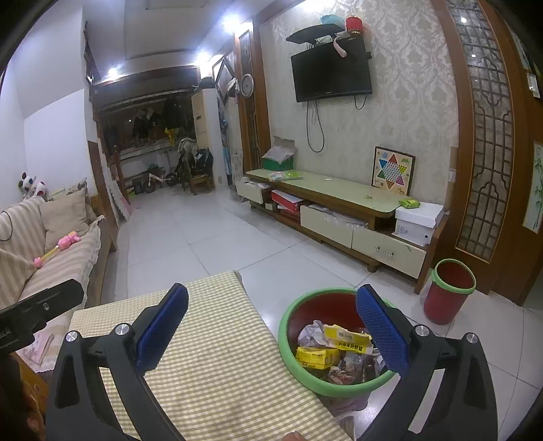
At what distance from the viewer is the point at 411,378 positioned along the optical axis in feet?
0.14

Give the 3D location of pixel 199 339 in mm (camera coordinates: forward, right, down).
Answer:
(363, -147, 224)

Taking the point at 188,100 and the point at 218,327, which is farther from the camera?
the point at 188,100

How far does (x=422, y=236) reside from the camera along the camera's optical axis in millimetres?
891

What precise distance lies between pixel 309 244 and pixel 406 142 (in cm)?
102.1

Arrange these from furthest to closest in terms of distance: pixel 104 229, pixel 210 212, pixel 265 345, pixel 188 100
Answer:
pixel 188 100 → pixel 210 212 → pixel 104 229 → pixel 265 345

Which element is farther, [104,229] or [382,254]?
[104,229]

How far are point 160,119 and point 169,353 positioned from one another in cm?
464.7

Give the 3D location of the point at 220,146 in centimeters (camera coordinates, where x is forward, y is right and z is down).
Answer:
(309.8, -82.7, -131.7)

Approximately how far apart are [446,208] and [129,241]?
2.77m

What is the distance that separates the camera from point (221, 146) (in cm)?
311.1

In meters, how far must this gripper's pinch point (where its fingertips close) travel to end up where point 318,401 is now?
0.27

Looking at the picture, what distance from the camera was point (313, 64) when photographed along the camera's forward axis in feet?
4.23

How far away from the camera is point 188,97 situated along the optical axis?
11.008ft

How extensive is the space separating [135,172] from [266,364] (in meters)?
4.93

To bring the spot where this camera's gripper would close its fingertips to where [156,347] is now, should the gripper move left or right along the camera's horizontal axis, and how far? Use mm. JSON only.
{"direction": "left", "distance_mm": 50}

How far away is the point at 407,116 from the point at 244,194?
62.97 inches

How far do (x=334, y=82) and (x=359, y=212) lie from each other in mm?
1018

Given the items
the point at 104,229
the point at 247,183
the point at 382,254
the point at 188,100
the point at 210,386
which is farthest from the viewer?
the point at 188,100

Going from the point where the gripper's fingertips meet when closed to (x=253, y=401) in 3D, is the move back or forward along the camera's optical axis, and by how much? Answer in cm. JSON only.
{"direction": "forward", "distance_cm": 11.6}

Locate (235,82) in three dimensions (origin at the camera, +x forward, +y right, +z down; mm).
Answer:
(2262, -486, -1960)

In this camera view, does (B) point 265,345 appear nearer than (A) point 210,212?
Yes

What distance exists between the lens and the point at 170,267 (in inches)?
55.07

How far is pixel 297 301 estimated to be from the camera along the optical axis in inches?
15.94

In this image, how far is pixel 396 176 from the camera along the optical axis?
119.8 centimetres

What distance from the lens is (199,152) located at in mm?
3031

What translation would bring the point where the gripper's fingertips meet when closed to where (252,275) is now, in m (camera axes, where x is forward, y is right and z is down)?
(1.145, -0.122, 0.253)
